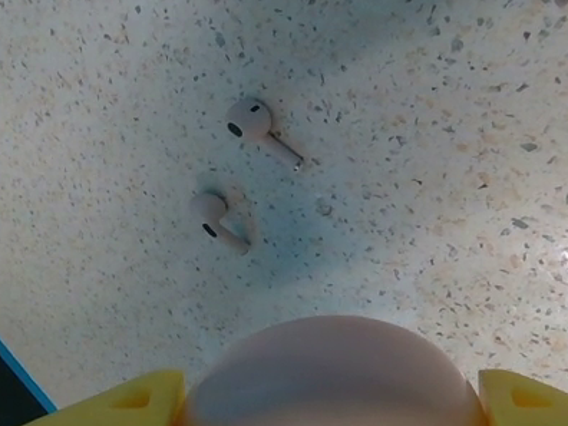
Depth difference? the spot at <45, 296> vs. the spot at <429, 238>. Measure in cm. Leave out the unit.
=> 23.3
What distance separates the pale pink charging case at <329, 420> from the camera in cm? Leave out the unit.
=> 7.4
Next, the distance between the spot at <65, 270> and the pale pink charging case at <329, 420>. Measure in cm. Leave out the unit.
=> 33.8
depth of the spot at <149, 32>
Measure in cm. Leave out the unit.
=> 21.6
The spot at <46, 359> is how far from the spot at <429, 238> in cm? Leave out the unit.
=> 41.6
Could you estimate how far the spot at <46, 359> is from the camera in cm? Leave out the unit.
=> 50.0
So which is further, the spot at <5, 59> or the spot at <555, 154>?
=> spot at <5, 59>
The spot at <65, 270> — depth in cm? Leave out the unit.
=> 37.8
